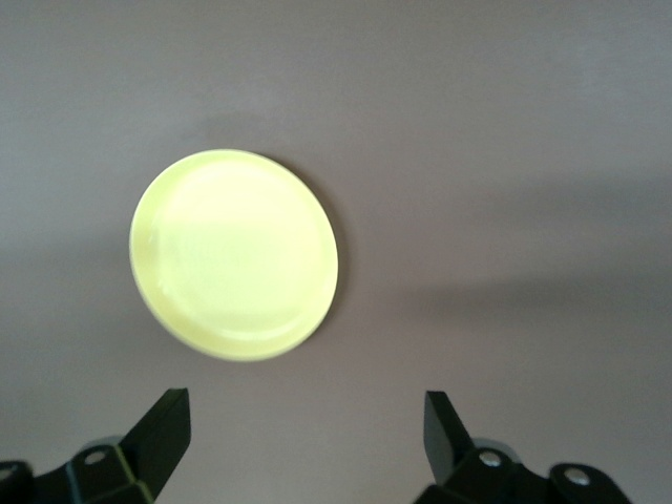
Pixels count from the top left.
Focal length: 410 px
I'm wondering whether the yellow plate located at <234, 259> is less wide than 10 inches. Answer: yes
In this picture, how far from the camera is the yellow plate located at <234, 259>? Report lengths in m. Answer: 0.36
